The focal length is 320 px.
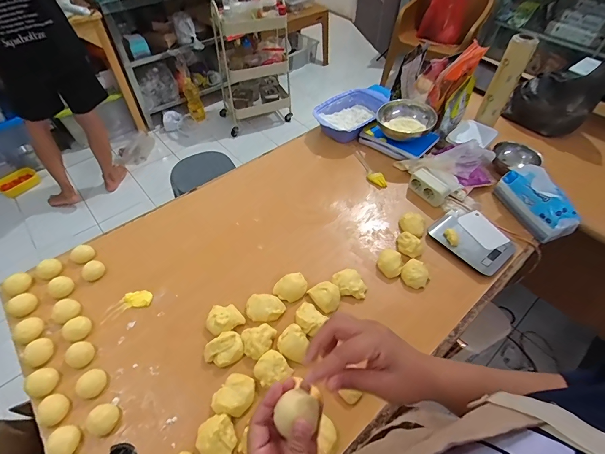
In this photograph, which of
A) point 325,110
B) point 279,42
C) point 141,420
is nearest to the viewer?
point 141,420

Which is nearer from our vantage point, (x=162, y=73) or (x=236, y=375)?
(x=236, y=375)

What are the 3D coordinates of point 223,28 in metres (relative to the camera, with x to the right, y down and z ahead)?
(-0.470, -1.184, 1.909)

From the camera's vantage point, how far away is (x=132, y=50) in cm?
203.0

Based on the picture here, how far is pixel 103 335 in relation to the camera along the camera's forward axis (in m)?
0.65

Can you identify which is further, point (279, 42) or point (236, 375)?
point (279, 42)

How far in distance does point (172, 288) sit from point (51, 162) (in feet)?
4.98

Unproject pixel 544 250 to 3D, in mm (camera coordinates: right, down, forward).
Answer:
(612, 59, 811)

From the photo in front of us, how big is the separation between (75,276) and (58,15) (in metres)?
1.27

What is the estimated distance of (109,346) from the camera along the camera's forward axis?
0.64m

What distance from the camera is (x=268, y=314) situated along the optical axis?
664 mm

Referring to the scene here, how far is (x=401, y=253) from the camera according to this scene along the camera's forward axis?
76.3 cm

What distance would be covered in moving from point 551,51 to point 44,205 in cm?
251.0

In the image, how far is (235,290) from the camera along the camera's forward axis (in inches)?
28.61

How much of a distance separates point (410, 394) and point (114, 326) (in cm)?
61.4

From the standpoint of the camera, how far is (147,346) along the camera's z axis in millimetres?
639

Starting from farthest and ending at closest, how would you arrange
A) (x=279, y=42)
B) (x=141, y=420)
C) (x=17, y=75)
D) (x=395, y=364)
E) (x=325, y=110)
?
(x=279, y=42) → (x=17, y=75) → (x=325, y=110) → (x=141, y=420) → (x=395, y=364)

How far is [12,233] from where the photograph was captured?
6.739 ft

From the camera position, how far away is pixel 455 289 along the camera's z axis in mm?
726

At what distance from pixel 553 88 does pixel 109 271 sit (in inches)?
62.10

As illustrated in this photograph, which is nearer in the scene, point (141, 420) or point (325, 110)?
point (141, 420)

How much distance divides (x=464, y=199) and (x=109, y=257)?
0.93 metres

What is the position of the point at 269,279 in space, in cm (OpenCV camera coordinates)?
(-7.7, 12.2, 75.0)
